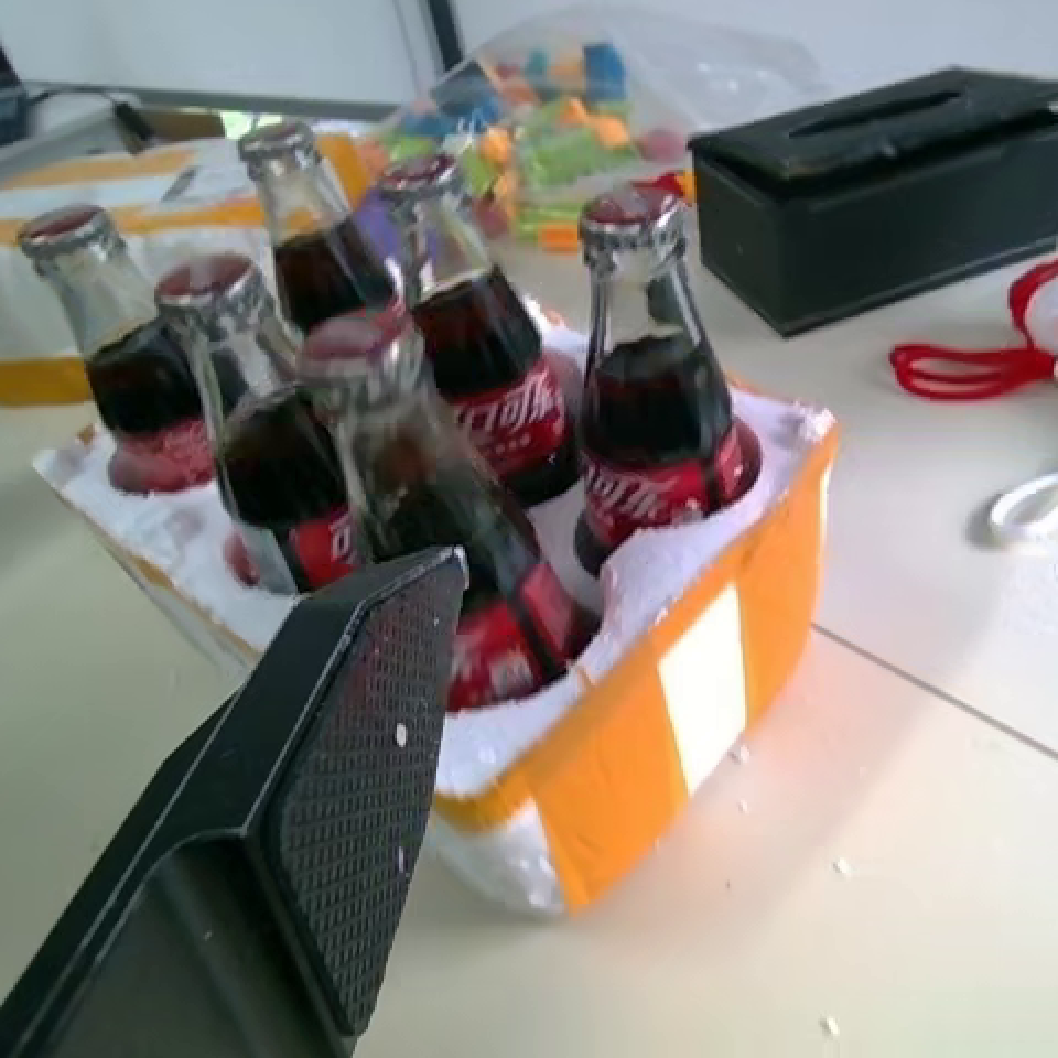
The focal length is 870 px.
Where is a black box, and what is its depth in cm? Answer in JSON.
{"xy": [840, 208], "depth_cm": 49.3}
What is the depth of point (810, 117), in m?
0.556
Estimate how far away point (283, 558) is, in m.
0.263
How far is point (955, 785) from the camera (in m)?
0.294
